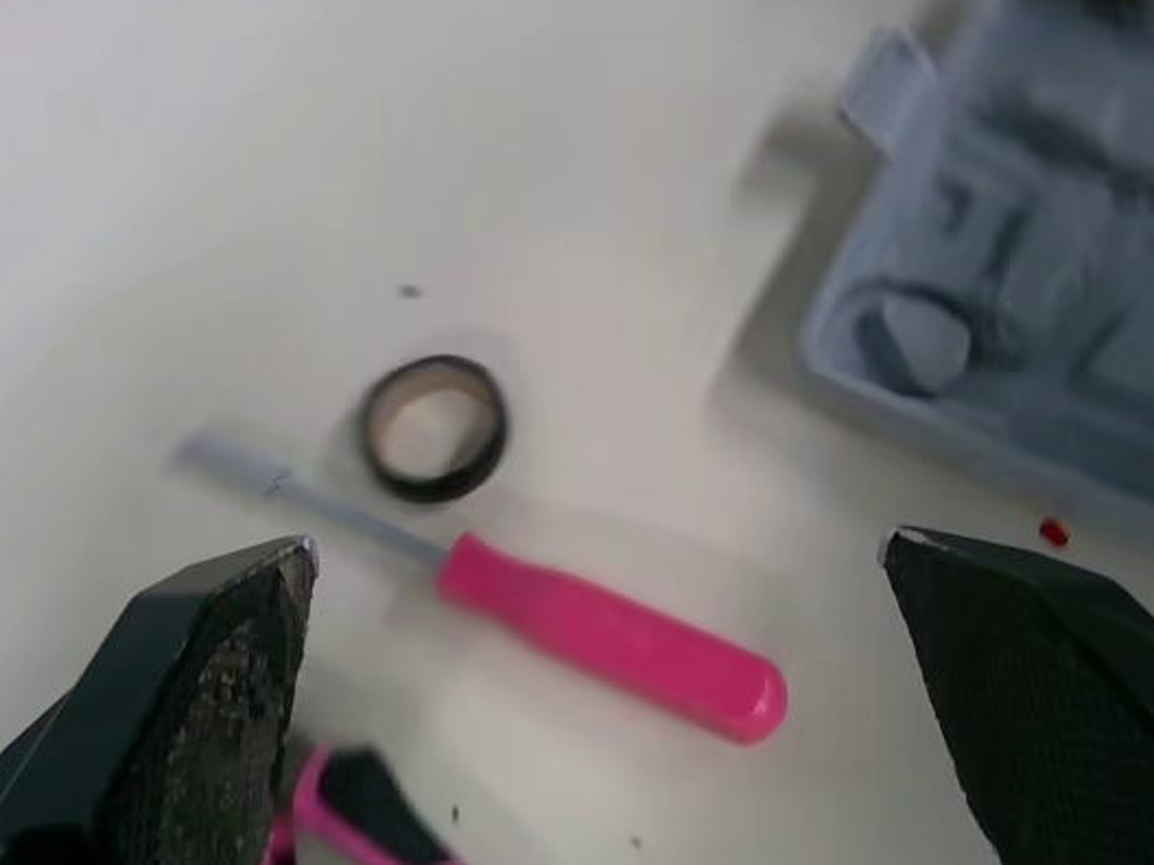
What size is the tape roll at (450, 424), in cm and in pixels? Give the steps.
Actual size: about 4.0 cm
Endpoints: (363, 454), (506, 406)
Apparent size = sqrt((506 - 363)^2 + (454 - 406)^2) = 151 px
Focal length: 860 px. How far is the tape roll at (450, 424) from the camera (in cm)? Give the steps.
Depth = focal length * actual size / apparent size = 860 * 4.0 / 151 = 22.8 cm
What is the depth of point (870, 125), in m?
0.24
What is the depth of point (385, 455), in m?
0.23
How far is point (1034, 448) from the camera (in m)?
0.21
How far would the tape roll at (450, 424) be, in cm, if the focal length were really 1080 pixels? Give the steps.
Depth = focal length * actual size / apparent size = 1080 * 4.0 / 151 = 28.6 cm
